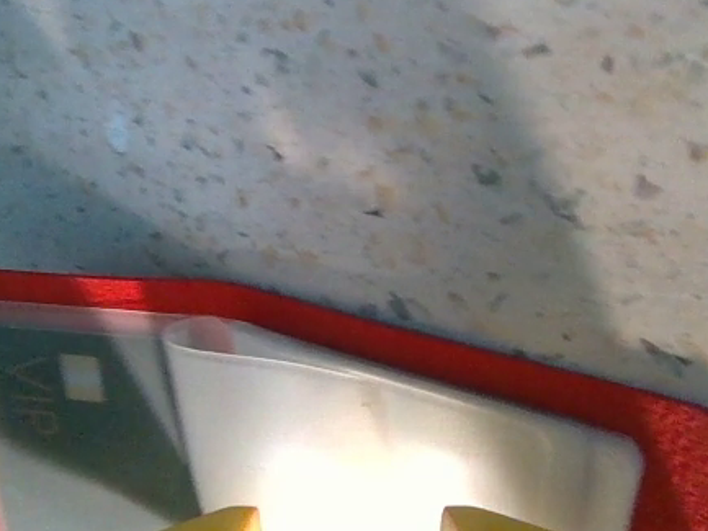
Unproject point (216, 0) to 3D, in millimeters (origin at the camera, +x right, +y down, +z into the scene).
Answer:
(-24, -45, 112)

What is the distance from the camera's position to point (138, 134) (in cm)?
13.2

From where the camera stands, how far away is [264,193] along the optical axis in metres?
0.117

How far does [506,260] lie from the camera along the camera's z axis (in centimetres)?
9.4

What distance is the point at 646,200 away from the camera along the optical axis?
0.270 ft

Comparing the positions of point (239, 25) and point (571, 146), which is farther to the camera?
point (239, 25)

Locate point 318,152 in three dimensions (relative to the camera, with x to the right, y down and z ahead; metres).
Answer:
(-0.006, -0.019, 0.108)

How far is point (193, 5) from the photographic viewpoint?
115 millimetres

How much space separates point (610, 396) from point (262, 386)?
0.060 m

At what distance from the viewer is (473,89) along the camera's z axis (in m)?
0.091

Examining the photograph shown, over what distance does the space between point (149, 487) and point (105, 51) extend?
0.092m

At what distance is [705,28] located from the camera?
75mm

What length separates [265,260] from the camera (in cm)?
12.1

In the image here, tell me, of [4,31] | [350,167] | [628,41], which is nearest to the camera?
[628,41]

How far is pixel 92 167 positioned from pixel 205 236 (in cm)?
3.6

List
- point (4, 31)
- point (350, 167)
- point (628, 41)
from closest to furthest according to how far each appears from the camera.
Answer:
point (628, 41)
point (350, 167)
point (4, 31)

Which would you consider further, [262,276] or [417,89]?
[262,276]

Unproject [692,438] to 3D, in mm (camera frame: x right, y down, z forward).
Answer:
(45, 23, 85)

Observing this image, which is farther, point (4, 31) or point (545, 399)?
point (4, 31)

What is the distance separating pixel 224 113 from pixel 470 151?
48 millimetres

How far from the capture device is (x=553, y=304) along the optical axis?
0.302ft

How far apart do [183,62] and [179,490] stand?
0.087 m

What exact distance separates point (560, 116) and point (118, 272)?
10.4 cm
